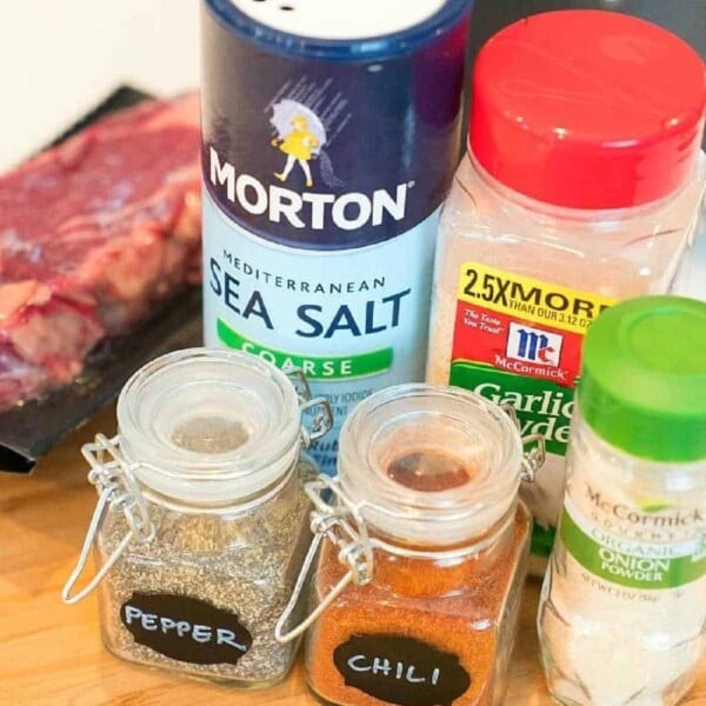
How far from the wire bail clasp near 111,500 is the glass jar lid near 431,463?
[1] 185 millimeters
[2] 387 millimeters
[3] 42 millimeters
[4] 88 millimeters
[4]
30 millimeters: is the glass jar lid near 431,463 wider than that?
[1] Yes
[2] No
[1]
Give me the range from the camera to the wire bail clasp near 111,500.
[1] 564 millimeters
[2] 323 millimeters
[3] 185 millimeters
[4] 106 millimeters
[1]
